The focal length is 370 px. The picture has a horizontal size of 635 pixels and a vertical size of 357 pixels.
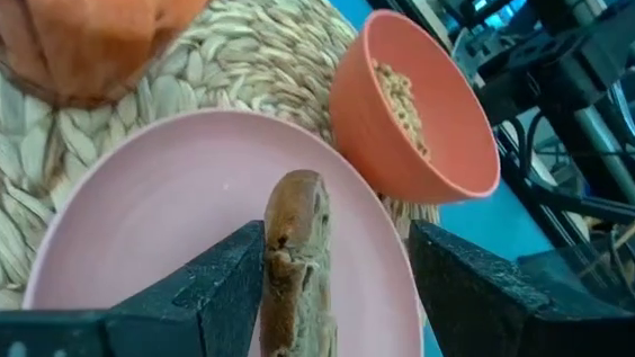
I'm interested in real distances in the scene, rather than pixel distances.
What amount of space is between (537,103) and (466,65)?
0.116m

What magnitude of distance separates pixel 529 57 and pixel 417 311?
355mm

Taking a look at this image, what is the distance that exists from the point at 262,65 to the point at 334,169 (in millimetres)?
98

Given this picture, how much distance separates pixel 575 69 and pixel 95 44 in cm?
46.3

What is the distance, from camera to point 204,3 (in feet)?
0.428

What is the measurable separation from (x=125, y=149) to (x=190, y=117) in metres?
0.036

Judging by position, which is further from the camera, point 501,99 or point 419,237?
point 501,99

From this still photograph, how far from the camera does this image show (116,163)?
148 mm

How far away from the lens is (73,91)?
0.156 m

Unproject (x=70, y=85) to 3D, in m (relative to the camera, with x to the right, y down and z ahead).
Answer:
(-0.106, -0.040, 0.151)

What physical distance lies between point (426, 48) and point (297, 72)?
0.110 meters

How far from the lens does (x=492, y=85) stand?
0.467 metres

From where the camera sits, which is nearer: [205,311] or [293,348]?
[205,311]

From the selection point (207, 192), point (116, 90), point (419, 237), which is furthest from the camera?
point (207, 192)

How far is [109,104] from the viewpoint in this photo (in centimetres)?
18.2

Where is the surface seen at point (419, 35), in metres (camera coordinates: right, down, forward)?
(0.082, -0.116, 0.296)

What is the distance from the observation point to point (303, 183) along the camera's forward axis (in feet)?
0.434

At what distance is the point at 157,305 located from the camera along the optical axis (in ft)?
0.192

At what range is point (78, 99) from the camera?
0.163m

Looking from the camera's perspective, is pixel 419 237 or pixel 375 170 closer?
pixel 419 237

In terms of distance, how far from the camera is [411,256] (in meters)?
0.106

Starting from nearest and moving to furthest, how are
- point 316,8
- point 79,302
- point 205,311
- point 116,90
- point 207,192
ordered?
point 205,311
point 79,302
point 116,90
point 207,192
point 316,8

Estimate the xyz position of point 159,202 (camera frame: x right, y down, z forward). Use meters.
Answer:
(-0.075, 0.011, 0.169)
